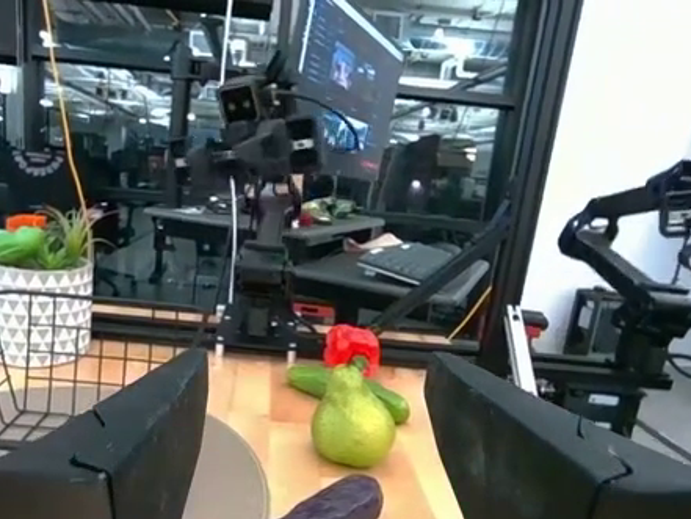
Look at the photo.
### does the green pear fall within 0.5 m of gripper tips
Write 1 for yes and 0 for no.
1

